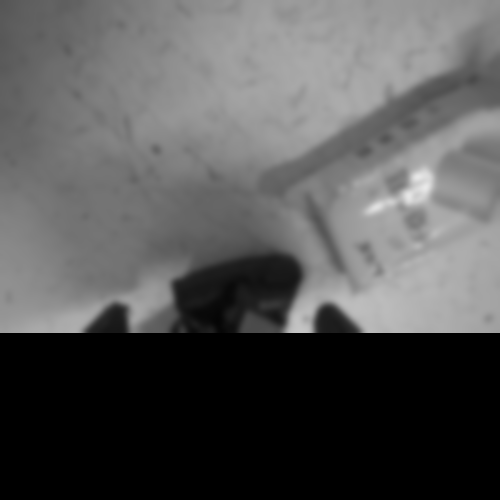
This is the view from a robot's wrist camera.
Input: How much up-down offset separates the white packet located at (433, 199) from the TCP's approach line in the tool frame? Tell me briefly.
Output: Nudge it 0.047 m up.
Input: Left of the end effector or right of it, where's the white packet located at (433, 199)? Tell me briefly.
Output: The white packet located at (433, 199)? right.
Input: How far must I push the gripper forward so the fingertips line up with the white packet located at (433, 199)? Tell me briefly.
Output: 0.006 m in the pointing direction.
